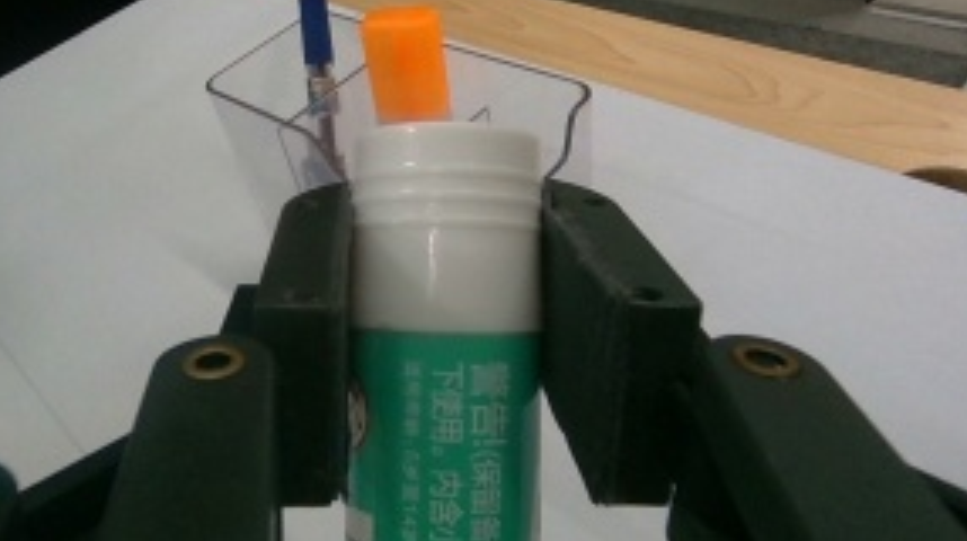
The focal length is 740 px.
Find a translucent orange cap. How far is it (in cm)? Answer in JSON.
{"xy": [400, 28], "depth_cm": 22.2}
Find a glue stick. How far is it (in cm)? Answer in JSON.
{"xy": [441, 515], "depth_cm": 8.5}
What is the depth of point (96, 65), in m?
0.524
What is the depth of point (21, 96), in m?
0.514
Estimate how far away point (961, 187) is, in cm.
31.5
